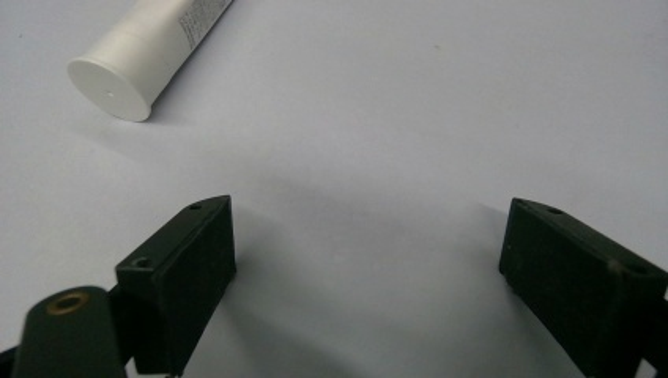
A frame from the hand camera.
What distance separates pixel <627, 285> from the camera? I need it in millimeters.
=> 54 mm
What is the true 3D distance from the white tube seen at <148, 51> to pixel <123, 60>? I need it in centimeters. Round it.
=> 1 cm
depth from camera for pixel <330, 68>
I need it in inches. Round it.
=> 6 in
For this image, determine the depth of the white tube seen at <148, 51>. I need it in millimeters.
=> 118 mm
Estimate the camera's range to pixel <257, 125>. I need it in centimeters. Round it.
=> 13 cm
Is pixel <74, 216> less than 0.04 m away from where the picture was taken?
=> no
